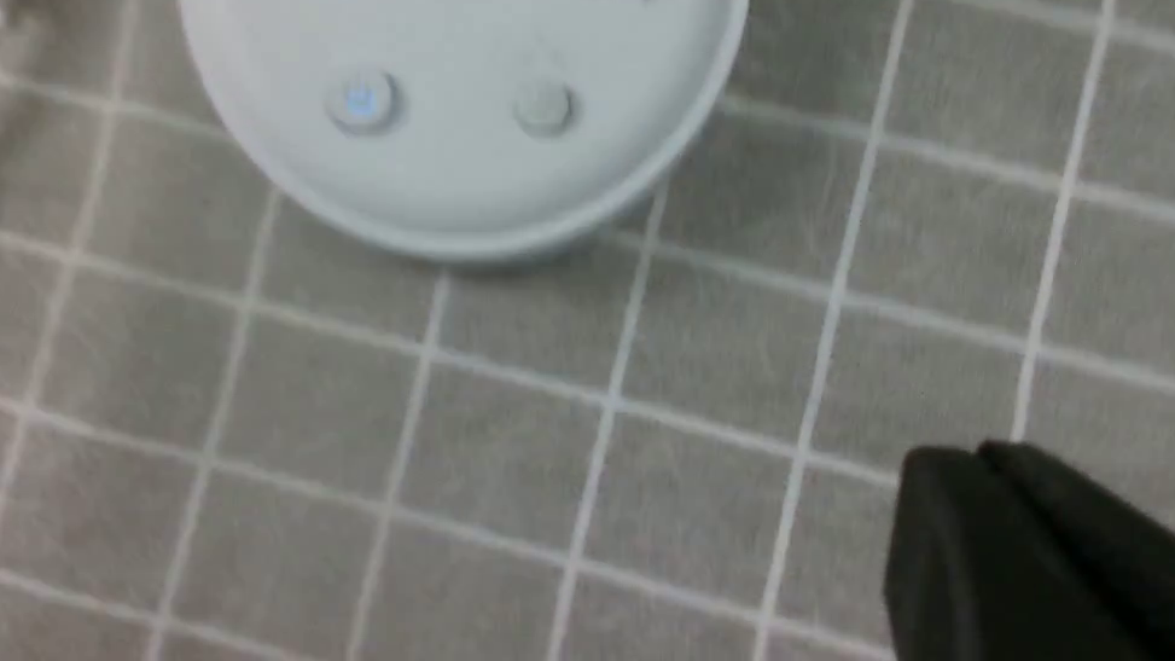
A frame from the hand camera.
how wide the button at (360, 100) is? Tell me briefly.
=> Around 0.015 meters, I'd say.
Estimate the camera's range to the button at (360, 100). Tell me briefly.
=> Close to 0.248 meters.
